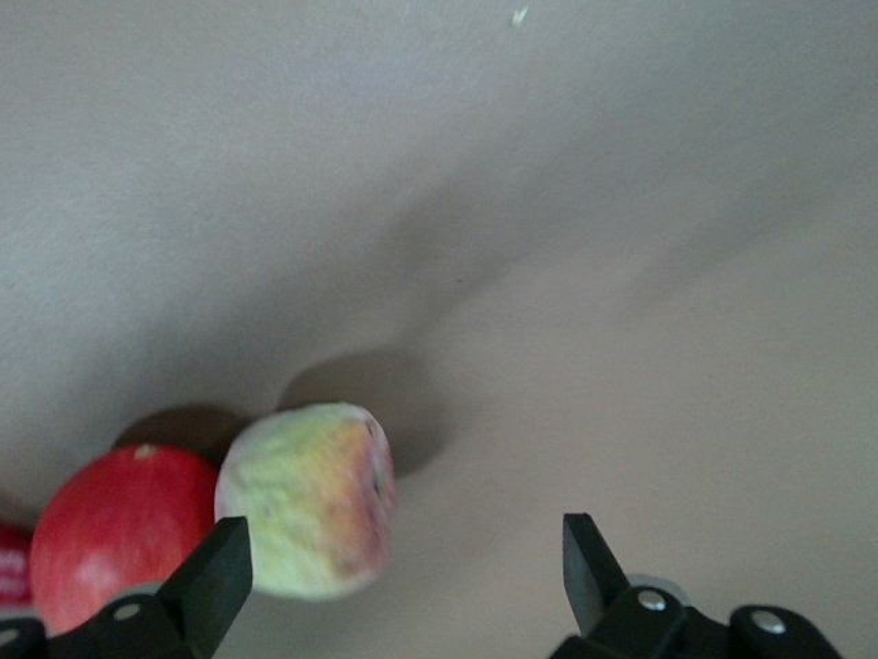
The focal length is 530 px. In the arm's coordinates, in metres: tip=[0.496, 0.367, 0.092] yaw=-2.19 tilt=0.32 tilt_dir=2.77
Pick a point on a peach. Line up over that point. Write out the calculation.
Peach: pixel (307, 501)
Spot straight below the gripper: (400, 381)
Error right in the picture ≈ -0.036 m
Error up in the picture ≈ -0.016 m
Picture right, in the arm's axes = (cos(yaw), sin(yaw)) = (cos(-2.19), sin(-2.19)) = (-0.580, -0.814)
Picture up, in the arm's axes = (-sin(yaw), cos(yaw)) = (0.814, -0.580)
Move = error right × picture right + error up × picture up = -0.036 × (-0.580, -0.814) + (-0.016) × (0.814, -0.580) = (0.008, 0.039) m
Target = tip + move = (0.496, 0.367) + (0.008, 0.039) = (0.504, 0.406) m
Length of the move = √(0.008² + 0.039²) = 0.040 m
Already lined up (within 0.02 m)? 0.040 ≥ 0.02, so no
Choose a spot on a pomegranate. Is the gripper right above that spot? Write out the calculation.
Pomegranate: pixel (111, 527)
Spot straight below the gripper: (400, 381)
Error right in the picture ≈ -0.106 m
Error up in the picture ≈ -0.020 m
Picture right, in the arm's axes = (cos(yaw), sin(yaw)) = (cos(-2.19), sin(-2.19)) = (-0.580, -0.814)
Picture up, in the arm's axes = (-sin(yaw), cos(yaw)) = (0.814, -0.580)
Move = error right × picture right + error up × picture up = -0.106 × (-0.580, -0.814) + (-0.020) × (0.814, -0.580) = (0.045, 0.098) m
Target = tip + move = (0.496, 0.367) + (0.045, 0.098) = (0.541, 0.465) m
Length of the move = √(0.045² + 0.098²) = 0.108 m
Lined up (within 0.02 m)? 0.108 ≥ 0.02, so no
